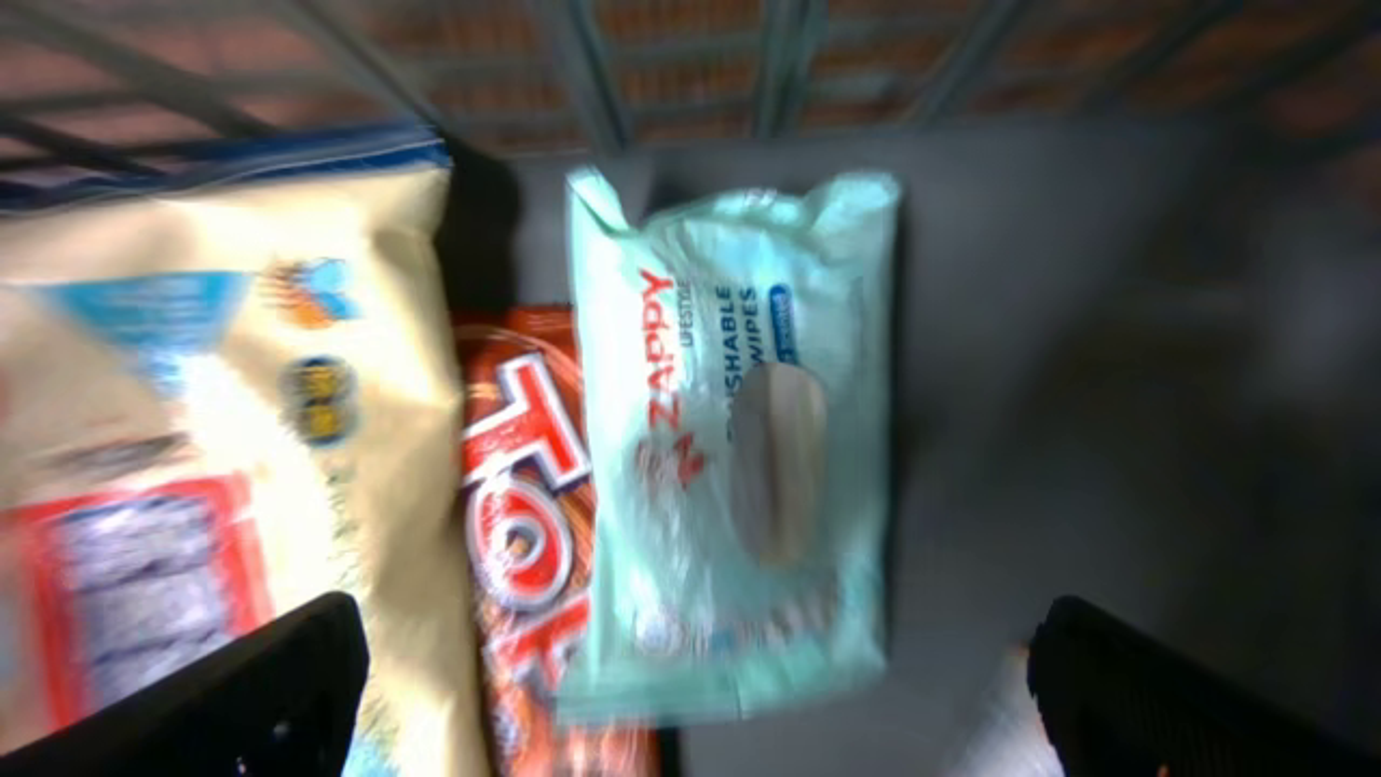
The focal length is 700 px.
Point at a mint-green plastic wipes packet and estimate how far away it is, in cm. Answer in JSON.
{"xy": [730, 294], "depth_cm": 14.9}
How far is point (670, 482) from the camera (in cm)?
15.0
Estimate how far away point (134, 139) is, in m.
0.138
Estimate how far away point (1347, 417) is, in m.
0.174
